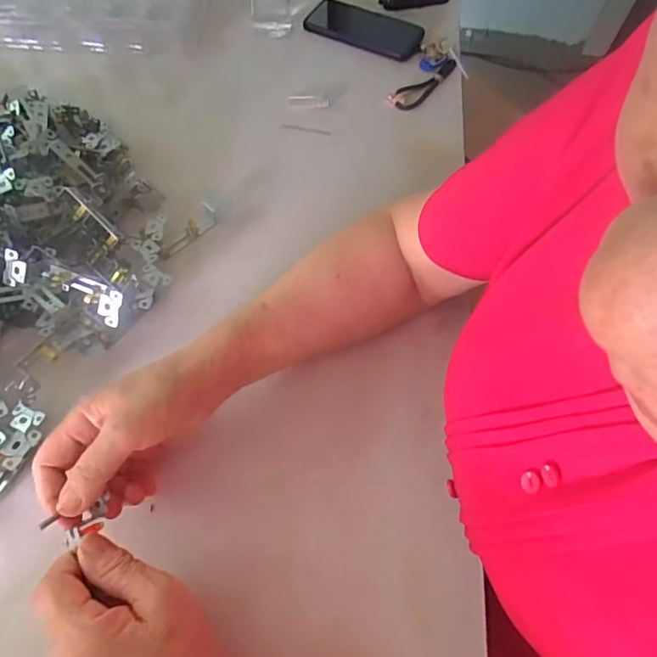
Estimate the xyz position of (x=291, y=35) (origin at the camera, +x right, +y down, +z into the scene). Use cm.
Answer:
(-5.5, -43.9, 72.4)

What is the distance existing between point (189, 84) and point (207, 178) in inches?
7.13

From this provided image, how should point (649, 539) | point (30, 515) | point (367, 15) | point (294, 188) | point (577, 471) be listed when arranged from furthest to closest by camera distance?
point (367, 15) > point (294, 188) > point (30, 515) > point (577, 471) > point (649, 539)

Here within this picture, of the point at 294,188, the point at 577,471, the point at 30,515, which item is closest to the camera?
the point at 577,471

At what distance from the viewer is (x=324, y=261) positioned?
0.406 m

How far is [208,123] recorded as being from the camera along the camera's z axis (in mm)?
626

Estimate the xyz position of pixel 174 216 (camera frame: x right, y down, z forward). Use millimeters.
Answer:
(-174, -127, 548)

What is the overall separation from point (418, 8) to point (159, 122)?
0.441 m

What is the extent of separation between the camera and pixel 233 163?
567 mm

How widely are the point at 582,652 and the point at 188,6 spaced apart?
794 mm

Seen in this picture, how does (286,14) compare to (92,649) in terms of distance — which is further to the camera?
(286,14)

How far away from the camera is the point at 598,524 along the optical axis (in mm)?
233

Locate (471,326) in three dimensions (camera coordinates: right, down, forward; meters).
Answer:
(0.097, -0.001, 0.328)

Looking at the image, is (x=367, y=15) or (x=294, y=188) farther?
(x=367, y=15)

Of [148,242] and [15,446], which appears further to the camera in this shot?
[148,242]

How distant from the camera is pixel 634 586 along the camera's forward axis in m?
0.220

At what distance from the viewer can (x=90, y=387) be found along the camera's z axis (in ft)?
1.387

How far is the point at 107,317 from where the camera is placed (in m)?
0.418

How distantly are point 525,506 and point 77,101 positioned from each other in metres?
0.685

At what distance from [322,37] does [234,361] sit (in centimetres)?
58.7

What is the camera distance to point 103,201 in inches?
19.38

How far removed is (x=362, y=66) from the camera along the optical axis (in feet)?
2.226

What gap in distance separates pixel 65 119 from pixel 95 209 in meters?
0.175
